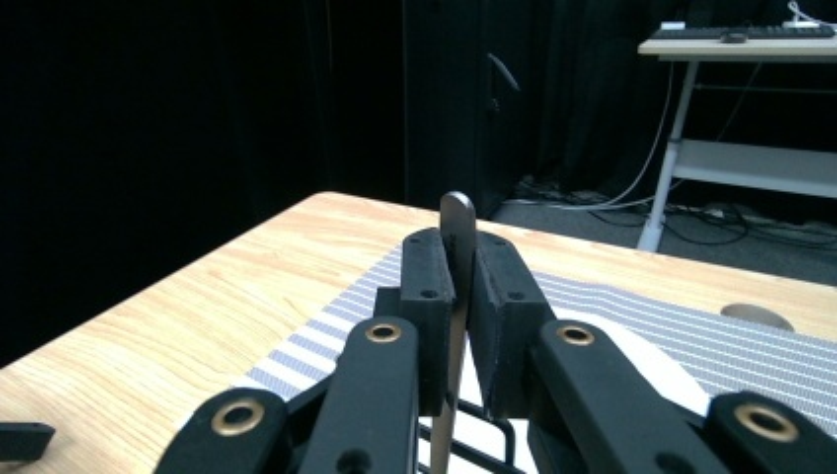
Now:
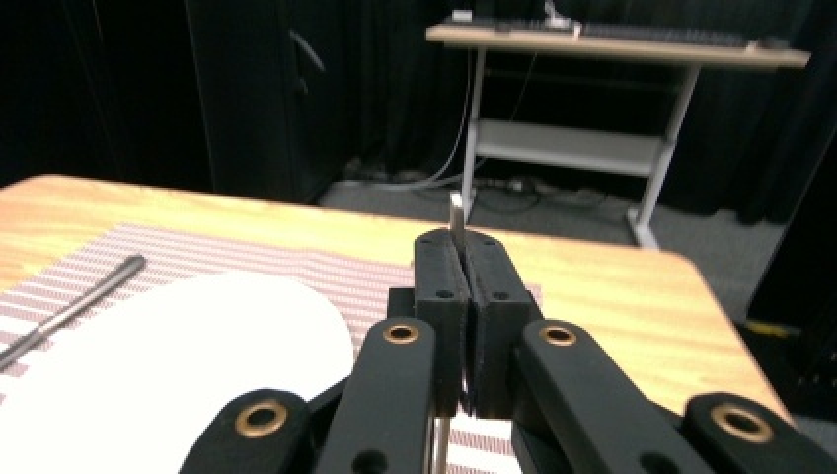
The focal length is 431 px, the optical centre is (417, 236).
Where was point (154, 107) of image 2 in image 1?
[365, 126]
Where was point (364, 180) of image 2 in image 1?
[537, 199]
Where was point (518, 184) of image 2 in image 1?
[718, 213]
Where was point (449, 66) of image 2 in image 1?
[645, 82]
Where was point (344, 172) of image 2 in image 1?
[516, 190]
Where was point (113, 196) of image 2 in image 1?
[385, 212]
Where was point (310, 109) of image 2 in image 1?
[497, 127]
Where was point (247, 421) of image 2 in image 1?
on the gripper
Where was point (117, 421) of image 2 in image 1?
[481, 439]
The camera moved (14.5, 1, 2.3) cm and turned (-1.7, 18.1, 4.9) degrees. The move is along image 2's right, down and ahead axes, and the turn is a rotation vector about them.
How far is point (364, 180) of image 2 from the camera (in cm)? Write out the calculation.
Match in image 1: (537, 199)
Lens distortion: small
With the camera's turn undone = (537, 199) rotated by (1.7, -18.1, -4.9) degrees = (394, 183)
Disparity in x = 394 − 364 = 30 px
Pixels from centre = 394 − 417 = -23 px
Depth = (focal length × move right − pixels from centre × move ahead) / disparity = (431 × 14.5 − (-23) × 2.3) / 30 = (6249.5 − (-52.9)) / 30 = 6302.4 / 30 = 210.1 cm
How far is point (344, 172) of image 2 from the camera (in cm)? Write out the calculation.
Match in image 1: (516, 190)
Lens distortion: small
With the camera's turn undone = (516, 190) rotated by (1.7, -18.1, -4.9) degrees = (374, 176)
Disparity in x = 374 − 344 = 30 px
Pixels from centre = 374 − 417 = -43 px
Depth = (focal length × move right − pixels from centre × move ahead) / disparity = (431 × 14.5 − (-43) × 2.3) / 30 = (6249.5 − (-98.9)) / 30 = 6348.4 / 30 = 211.6 cm
